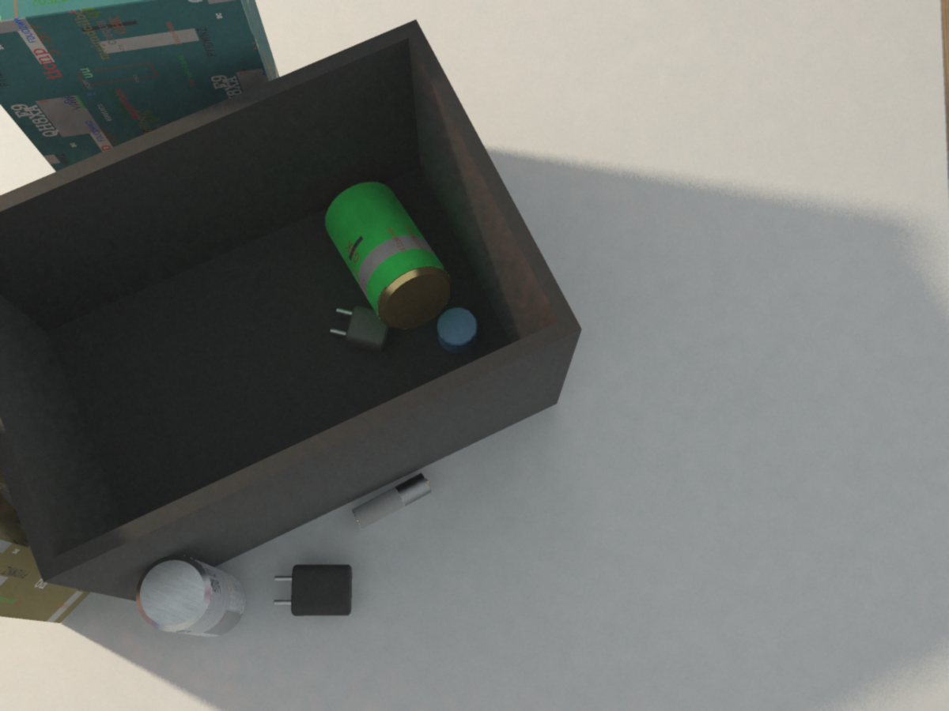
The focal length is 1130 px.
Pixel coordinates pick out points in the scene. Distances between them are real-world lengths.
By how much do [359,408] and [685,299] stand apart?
299 millimetres

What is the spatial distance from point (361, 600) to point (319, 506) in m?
0.09

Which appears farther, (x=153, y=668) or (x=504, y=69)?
(x=504, y=69)

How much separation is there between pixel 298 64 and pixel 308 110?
232 mm

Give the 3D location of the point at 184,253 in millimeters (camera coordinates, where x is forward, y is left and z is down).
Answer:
(963, 246, -87)

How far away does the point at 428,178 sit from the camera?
1012 mm

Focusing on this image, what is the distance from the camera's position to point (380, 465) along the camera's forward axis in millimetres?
863

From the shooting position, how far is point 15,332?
0.88 meters

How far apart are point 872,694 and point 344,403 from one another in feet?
1.61

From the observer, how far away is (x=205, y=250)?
0.97 m

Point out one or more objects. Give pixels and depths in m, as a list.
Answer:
- charger [319, 590]: 0.902 m
- cylinder [457, 329]: 0.954 m

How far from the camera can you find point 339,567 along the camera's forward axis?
91.0 cm

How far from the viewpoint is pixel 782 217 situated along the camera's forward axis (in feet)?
3.33

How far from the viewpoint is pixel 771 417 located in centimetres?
96.5

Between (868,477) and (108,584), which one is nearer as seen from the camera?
(108,584)

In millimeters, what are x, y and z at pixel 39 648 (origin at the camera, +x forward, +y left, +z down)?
(911, 350, 236)

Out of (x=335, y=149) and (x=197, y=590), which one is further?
(x=335, y=149)

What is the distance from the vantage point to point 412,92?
890 millimetres
